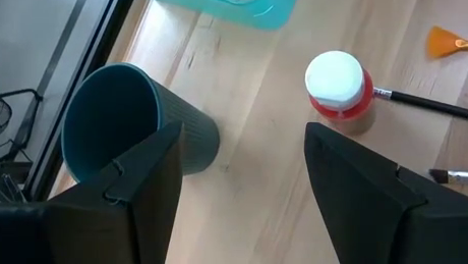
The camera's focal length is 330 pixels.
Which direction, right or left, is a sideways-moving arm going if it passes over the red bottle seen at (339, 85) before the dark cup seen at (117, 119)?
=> left
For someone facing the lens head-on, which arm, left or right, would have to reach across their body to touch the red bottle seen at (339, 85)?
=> right
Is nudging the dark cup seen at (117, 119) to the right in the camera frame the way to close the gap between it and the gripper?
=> yes
